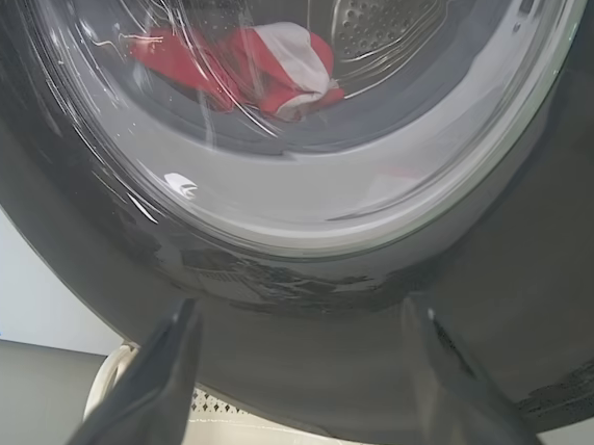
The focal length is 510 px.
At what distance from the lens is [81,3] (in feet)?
1.23

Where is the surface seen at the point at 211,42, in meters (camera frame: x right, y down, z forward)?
(-0.071, -0.150, 0.441)

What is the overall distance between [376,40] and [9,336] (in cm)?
48.5

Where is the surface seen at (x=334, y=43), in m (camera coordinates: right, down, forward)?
(0.032, -0.153, 0.450)

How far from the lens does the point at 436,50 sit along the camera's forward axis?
1.285ft

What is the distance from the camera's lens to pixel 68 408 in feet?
1.75

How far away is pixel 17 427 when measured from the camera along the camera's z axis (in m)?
0.51

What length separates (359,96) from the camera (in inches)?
17.44

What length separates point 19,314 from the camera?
1.736ft

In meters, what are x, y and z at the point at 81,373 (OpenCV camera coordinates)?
(-0.246, 0.174, 0.570)

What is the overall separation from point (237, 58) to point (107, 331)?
0.31m

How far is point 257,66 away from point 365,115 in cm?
10.6

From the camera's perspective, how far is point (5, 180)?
0.36m

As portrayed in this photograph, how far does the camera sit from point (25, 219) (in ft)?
1.19

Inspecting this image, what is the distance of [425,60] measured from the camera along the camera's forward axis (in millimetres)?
400

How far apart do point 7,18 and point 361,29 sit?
26.1 cm
